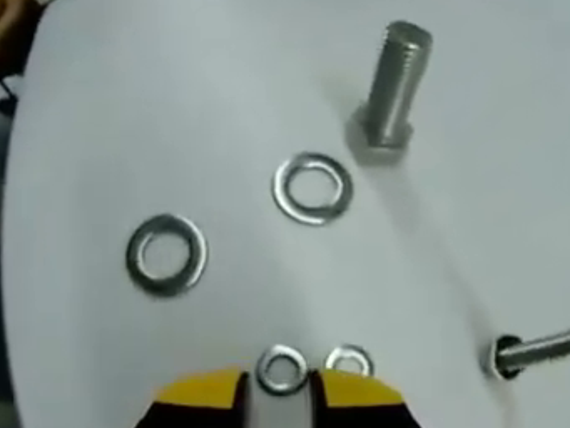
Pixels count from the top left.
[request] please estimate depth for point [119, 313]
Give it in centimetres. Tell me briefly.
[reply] Point [119, 313] sits 13.2 cm from the camera.
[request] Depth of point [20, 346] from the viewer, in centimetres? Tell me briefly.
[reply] Point [20, 346] has a depth from the camera of 12.2 cm.
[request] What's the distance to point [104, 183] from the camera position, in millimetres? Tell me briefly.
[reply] The camera sees point [104, 183] at a depth of 161 mm.
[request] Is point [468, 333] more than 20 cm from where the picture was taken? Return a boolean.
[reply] false
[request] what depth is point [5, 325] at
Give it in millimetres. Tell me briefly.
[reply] Point [5, 325] sits 126 mm from the camera.
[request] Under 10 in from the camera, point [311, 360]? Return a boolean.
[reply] true
